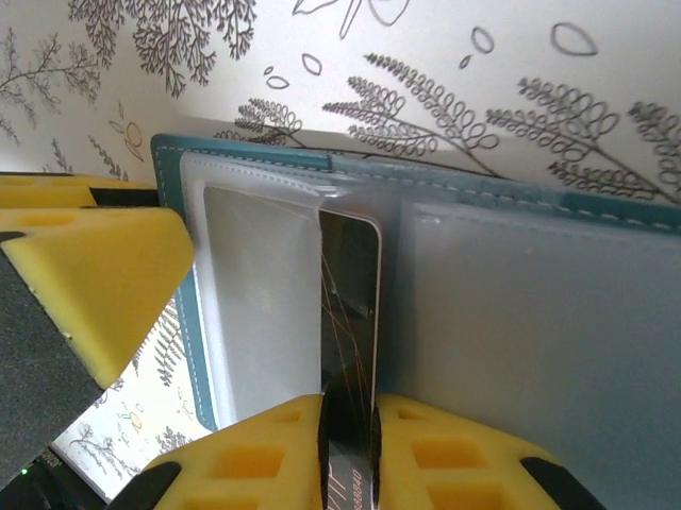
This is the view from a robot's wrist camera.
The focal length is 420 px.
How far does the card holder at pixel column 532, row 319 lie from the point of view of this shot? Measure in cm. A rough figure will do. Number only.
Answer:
7
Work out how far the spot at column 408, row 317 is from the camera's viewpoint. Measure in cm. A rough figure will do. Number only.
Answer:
8
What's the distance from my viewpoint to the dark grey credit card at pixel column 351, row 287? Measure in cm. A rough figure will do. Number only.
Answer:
8
